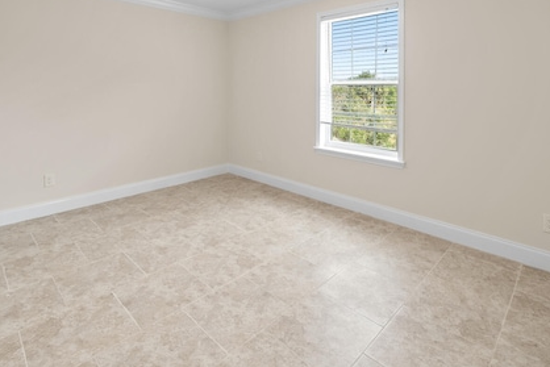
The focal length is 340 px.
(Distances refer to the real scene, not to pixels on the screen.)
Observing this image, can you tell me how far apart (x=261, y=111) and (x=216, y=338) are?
3.36 m

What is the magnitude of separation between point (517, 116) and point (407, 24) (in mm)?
1259

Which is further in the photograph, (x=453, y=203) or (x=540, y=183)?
(x=453, y=203)

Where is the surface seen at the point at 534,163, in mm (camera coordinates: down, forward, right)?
(-159, 2506, 1971)

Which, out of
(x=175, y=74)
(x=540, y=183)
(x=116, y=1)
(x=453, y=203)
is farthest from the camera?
(x=175, y=74)

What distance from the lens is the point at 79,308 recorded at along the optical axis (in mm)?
2195

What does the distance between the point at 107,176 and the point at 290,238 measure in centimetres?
245

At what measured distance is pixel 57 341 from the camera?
6.32ft

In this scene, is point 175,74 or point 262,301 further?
point 175,74

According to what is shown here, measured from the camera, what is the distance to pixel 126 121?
4.17m

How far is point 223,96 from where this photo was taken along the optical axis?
5145mm

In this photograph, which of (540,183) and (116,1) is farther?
(116,1)

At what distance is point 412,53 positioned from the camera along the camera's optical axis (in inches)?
119

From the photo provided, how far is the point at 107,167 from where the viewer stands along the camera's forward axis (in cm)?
411

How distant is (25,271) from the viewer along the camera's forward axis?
2.61 meters

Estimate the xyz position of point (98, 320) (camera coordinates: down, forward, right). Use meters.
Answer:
(0.78, 2.09, -1.03)

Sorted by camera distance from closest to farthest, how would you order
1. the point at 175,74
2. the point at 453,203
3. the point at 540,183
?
the point at 540,183
the point at 453,203
the point at 175,74

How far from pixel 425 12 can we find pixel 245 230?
263cm

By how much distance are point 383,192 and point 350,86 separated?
125cm

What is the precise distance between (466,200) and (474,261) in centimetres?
51

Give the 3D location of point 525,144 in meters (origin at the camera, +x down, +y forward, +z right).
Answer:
(-0.31, 2.52, 1.93)

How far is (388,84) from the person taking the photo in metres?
3.33

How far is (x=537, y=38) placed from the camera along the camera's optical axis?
2326 millimetres
